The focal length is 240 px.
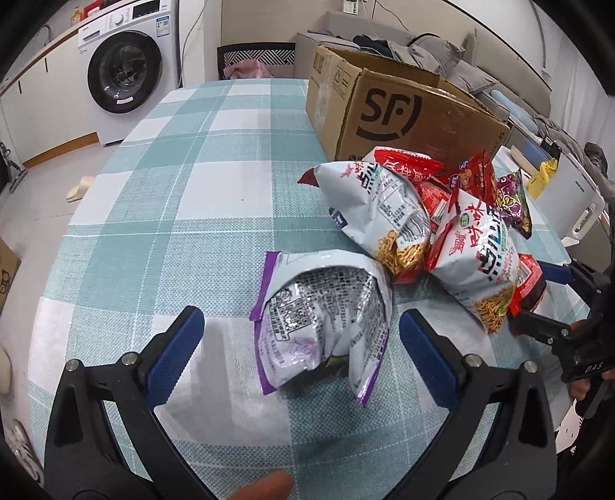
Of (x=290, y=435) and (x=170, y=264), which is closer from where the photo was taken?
(x=290, y=435)

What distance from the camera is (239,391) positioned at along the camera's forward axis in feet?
0.40

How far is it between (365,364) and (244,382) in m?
0.08

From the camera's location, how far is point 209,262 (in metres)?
0.18

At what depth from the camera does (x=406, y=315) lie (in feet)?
0.34

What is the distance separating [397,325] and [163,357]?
6.11 inches

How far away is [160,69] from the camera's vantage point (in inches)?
39.92

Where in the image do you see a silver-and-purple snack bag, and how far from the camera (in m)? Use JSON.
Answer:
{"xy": [323, 319], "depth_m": 0.114}

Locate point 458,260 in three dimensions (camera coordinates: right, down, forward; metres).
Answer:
(0.099, 0.012, 0.126)

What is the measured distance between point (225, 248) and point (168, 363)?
0.12 meters

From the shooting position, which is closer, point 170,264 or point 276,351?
point 276,351

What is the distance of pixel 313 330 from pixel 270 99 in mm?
450

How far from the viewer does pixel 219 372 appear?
129 mm

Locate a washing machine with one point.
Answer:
(123, 69)

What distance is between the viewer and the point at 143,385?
0.178 ft

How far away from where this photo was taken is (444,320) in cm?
16.5

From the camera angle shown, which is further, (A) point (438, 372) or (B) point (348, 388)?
(B) point (348, 388)

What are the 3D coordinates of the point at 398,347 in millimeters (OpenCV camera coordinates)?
(71, 77, 151)

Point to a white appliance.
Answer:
[577,208]

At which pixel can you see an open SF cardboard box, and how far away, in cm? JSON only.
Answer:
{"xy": [404, 112], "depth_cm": 19.7}

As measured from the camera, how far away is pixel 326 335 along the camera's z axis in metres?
0.11
